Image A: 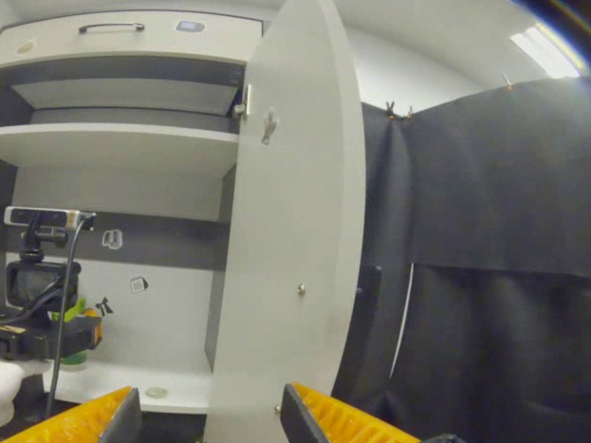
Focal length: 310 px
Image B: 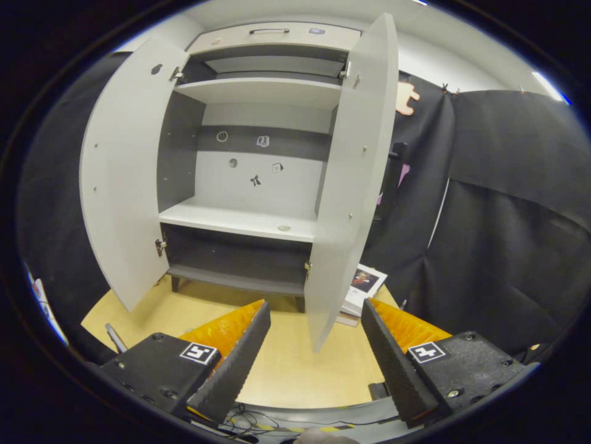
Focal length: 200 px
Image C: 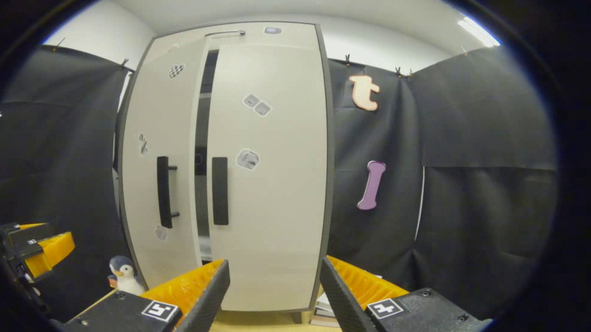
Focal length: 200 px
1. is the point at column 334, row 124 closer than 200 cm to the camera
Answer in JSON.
{"answer": true}
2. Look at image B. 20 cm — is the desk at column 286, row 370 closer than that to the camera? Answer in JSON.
{"answer": false}
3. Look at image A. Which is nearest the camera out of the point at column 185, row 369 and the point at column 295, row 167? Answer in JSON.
{"answer": "point at column 295, row 167"}
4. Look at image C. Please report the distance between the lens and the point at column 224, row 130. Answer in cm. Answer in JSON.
{"answer_cm": 35.2}
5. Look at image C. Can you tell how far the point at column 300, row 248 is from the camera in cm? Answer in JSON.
{"answer_cm": 37.8}
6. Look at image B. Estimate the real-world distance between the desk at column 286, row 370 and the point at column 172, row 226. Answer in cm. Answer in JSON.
{"answer_cm": 63.5}
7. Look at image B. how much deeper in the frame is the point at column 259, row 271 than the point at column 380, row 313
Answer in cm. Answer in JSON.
{"answer_cm": 61.7}
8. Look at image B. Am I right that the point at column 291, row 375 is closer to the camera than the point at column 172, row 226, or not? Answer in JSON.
{"answer": true}
